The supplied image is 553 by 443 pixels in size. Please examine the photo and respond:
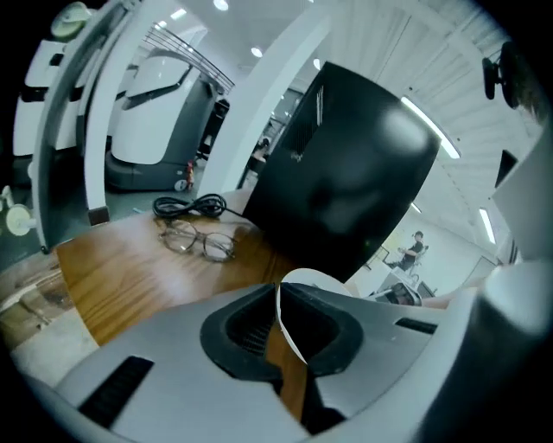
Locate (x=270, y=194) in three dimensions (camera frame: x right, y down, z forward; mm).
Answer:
(-12, -67, 318)

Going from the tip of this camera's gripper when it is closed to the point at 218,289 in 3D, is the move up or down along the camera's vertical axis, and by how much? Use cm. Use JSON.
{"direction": "down", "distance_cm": 4.6}

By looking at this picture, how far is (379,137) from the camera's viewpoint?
9.13 inches

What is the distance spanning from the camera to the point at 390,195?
0.846 feet

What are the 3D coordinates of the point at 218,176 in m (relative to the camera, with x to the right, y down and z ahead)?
(-0.467, -0.360, 0.980)

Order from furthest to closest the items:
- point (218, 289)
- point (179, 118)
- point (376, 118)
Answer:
1. point (179, 118)
2. point (376, 118)
3. point (218, 289)

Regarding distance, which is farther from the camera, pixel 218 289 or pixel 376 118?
pixel 376 118

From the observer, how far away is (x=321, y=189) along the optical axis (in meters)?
0.29

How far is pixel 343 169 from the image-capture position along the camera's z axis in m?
0.27

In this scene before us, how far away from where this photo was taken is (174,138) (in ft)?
2.73

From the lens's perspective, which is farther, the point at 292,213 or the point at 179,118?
the point at 179,118

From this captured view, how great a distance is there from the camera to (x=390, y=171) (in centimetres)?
24.5

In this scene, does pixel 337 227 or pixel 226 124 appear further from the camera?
pixel 226 124

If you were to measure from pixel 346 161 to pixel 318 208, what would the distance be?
131mm

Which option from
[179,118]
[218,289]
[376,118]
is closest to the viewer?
[218,289]

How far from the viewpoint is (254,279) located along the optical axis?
0.704ft

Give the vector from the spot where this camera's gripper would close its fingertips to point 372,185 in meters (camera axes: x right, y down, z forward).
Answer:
(0.224, -0.139, 0.155)

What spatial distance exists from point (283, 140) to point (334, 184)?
160 mm

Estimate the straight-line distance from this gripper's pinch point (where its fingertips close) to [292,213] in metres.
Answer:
0.22

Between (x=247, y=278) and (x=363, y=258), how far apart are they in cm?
29.2

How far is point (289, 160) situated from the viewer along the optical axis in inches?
11.53

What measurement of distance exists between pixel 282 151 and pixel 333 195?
6.31 inches

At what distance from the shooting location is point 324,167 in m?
0.28

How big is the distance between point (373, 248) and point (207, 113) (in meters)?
1.56

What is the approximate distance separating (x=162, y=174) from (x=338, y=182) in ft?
4.42

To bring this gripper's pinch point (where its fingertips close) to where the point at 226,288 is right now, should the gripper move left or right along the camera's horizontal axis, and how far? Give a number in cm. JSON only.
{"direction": "left", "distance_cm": 8.1}

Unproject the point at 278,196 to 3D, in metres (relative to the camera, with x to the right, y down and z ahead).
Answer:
(0.007, -0.060, 0.317)
